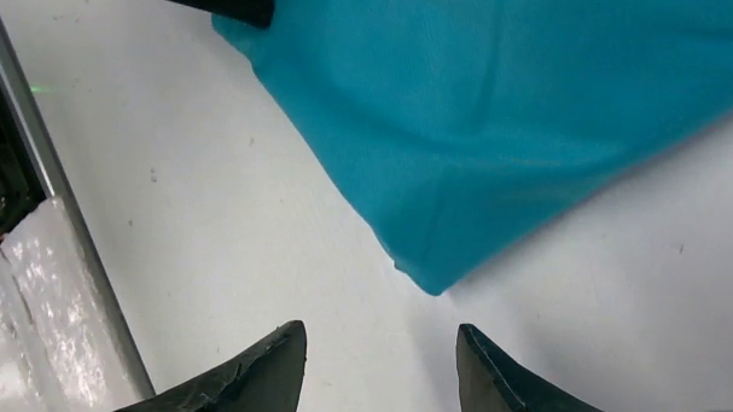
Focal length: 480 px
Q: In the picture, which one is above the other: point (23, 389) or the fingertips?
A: the fingertips
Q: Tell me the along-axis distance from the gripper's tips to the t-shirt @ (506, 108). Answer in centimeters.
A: 6.8 centimeters
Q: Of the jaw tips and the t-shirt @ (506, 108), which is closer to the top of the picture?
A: the t-shirt @ (506, 108)
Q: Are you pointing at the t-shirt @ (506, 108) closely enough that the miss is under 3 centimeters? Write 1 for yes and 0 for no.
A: 0
